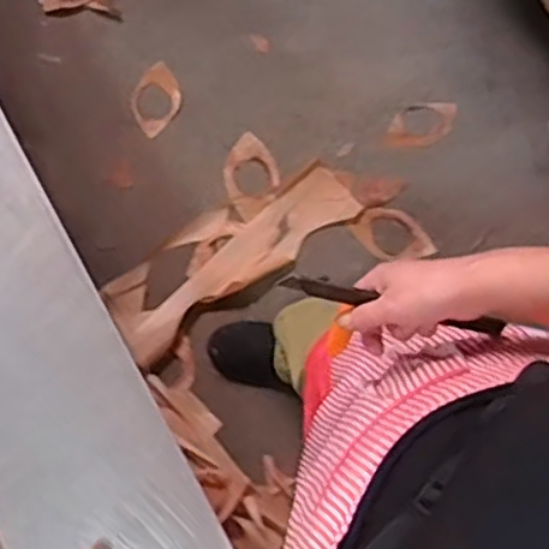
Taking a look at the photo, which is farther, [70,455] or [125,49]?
[125,49]

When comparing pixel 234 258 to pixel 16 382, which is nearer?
pixel 16 382

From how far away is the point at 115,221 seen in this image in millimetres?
1502

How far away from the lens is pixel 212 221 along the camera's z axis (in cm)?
148.3

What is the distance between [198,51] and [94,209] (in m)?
0.40

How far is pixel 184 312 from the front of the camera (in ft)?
4.63

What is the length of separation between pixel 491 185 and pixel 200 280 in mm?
584

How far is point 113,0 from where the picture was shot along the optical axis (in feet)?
5.33

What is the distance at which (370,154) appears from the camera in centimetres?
152.1

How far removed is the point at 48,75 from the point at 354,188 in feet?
2.09

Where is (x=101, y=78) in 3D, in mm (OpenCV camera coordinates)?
(-348, -395, 1531)

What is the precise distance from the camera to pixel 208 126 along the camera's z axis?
1.54m

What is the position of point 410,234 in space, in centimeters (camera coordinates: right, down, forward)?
(25.1, -7.9, 147.8)

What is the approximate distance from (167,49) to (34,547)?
1166 mm

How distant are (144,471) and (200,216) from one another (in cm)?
89.1

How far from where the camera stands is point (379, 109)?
155.3 centimetres

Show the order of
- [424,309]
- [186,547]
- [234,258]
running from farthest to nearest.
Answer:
1. [234,258]
2. [186,547]
3. [424,309]

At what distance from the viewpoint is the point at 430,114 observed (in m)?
1.54

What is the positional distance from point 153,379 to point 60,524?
2.522ft

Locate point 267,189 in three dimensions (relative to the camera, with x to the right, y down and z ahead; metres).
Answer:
(-0.016, -0.168, 1.500)

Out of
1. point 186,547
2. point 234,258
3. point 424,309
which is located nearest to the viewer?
point 424,309

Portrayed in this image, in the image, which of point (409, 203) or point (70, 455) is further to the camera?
point (409, 203)

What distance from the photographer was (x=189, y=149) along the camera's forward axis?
1532mm
